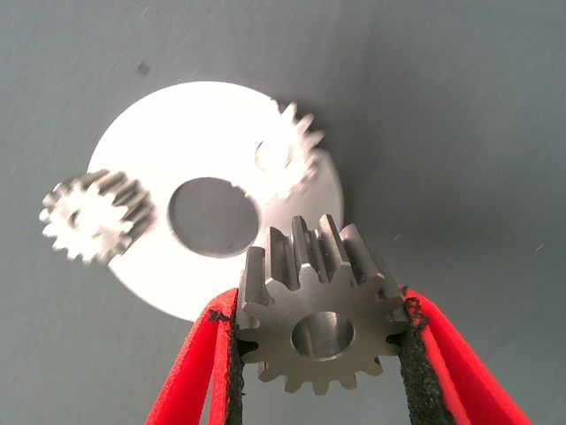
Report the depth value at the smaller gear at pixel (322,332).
Roughly 9 centimeters from the viewpoint.
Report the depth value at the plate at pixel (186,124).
Roughly 16 centimeters from the viewpoint.
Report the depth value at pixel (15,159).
Roughly 18 centimeters from the viewpoint.
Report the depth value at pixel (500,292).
Roughly 21 centimeters from the viewpoint.
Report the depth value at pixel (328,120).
Roughly 17 centimeters from the viewpoint.
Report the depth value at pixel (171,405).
Roughly 6 centimeters from the viewpoint.
